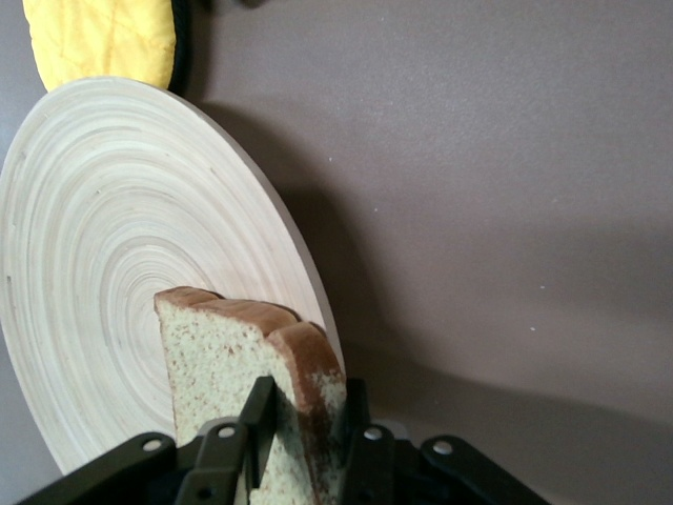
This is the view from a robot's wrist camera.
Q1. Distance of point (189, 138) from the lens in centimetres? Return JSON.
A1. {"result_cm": 19.6}

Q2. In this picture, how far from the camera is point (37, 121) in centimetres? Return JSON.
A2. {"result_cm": 24.6}

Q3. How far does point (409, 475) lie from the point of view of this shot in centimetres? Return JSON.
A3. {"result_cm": 10.6}

